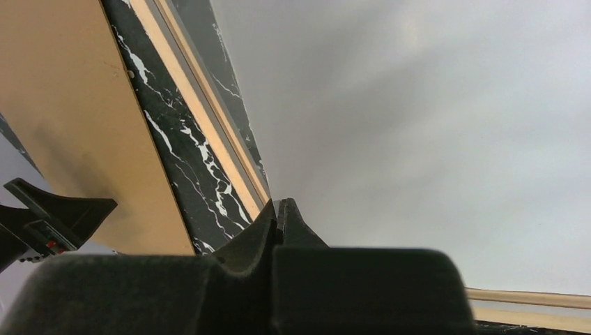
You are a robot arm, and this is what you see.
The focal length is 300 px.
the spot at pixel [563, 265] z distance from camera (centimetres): 20.2
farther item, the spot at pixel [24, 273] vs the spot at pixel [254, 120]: spot at pixel [24, 273]
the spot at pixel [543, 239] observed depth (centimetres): 19.8
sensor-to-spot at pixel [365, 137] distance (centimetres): 21.6
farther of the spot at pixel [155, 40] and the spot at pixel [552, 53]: spot at pixel [155, 40]
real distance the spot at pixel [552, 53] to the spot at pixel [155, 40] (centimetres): 24.8
